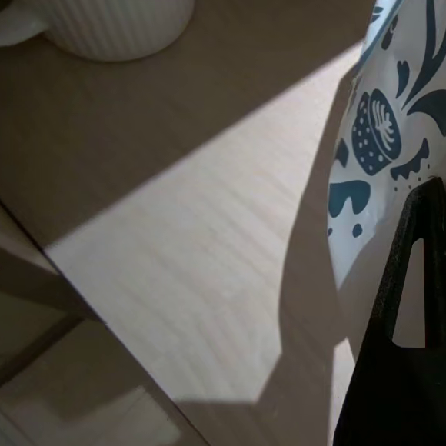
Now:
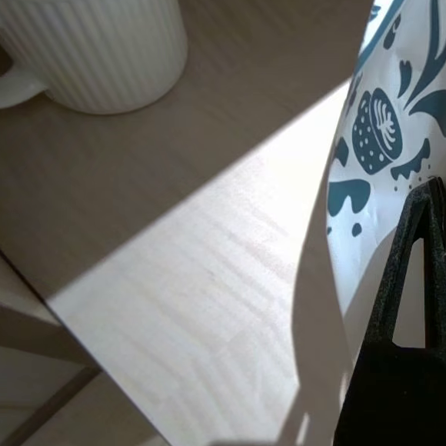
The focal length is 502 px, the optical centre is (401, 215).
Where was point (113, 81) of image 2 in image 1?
[119, 27]
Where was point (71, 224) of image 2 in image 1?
[71, 173]
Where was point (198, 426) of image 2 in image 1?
[197, 383]
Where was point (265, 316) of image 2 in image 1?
[267, 277]
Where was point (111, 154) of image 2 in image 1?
[113, 103]
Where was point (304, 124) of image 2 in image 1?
[309, 87]
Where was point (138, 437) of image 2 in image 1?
[117, 389]
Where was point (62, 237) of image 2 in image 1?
[61, 186]
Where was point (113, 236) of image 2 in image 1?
[114, 187]
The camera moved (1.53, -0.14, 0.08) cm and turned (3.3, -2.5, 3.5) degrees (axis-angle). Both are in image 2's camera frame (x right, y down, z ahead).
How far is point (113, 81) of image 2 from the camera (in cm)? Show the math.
Same point in image 1: (119, 27)
Lens distortion: small
Corrected for the turn = (119, 27) rotated by (-3.3, 2.5, -3.5) degrees = (142, 79)
Shift in x = 142 − 113 = 29 px
Pixels from centre = 142 − 401 = -259 px
Depth = (focal length × move right − pixels from centre × move ahead) / shift = (502 × 1.53 − (-259) × 0.08) / 29 = (768.06 − (-20.72)) / 29 = 788.78 / 29 = 27.2 cm
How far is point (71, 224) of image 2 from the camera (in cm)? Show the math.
Same point in image 1: (71, 173)
Lens distortion: small
Corrected for the turn = (71, 173) rotated by (-3.3, 2.5, -3.5) degrees = (101, 222)
Shift in x = 101 − 71 = 30 px
Pixels from centre = 101 − 401 = -300 px
Depth = (focal length × move right − pixels from centre × move ahead) / shift = (502 × 1.53 − (-300) × 0.08) / 30 = (768.06 − (-24)) / 30 = 792.06 / 30 = 26.4 cm
